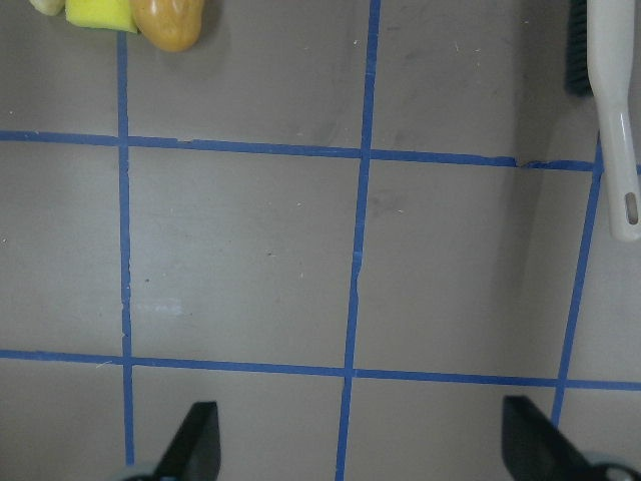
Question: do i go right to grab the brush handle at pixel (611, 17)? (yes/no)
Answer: Yes

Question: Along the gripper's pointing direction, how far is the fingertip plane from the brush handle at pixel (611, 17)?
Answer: Around 25.5 cm

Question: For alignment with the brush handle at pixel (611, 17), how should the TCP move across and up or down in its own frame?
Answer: Right: 22.9 cm / up: 22.2 cm

